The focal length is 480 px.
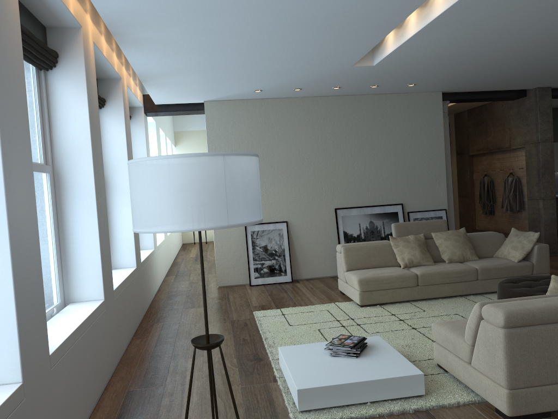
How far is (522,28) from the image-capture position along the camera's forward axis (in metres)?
4.93

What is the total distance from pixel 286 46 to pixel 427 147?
4110 mm

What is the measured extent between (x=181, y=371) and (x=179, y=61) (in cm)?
325

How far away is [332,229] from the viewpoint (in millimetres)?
8061

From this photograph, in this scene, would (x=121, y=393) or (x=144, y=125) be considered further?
(x=144, y=125)

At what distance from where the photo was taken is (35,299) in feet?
8.48

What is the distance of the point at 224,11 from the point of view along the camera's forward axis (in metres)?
3.94

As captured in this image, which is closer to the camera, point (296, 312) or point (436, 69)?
point (296, 312)

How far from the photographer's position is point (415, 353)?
13.8 ft

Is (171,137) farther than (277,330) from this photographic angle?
Yes

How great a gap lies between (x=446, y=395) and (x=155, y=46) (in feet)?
13.1

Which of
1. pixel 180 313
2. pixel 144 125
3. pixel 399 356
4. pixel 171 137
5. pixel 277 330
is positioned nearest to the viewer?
pixel 399 356

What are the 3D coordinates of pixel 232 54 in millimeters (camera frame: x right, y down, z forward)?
(-499, -1661, 5178)

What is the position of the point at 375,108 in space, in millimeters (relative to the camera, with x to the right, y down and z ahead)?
(1611, -1684, 8093)

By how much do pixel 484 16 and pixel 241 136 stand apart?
4195 mm

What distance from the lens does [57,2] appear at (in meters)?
3.54

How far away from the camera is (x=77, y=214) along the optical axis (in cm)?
412

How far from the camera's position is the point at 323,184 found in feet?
26.3

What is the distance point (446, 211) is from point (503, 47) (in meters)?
3.30

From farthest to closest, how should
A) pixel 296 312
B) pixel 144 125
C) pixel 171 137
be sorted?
pixel 171 137, pixel 144 125, pixel 296 312

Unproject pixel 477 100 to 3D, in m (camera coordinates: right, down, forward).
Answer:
(3.62, -1.99, 8.81)

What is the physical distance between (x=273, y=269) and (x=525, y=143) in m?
5.24

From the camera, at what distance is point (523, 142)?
8.96 meters
